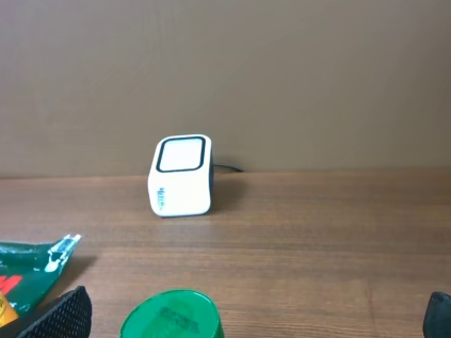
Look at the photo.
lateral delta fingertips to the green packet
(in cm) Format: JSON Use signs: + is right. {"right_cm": -27.6}
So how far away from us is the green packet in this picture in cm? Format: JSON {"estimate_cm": 39.9}
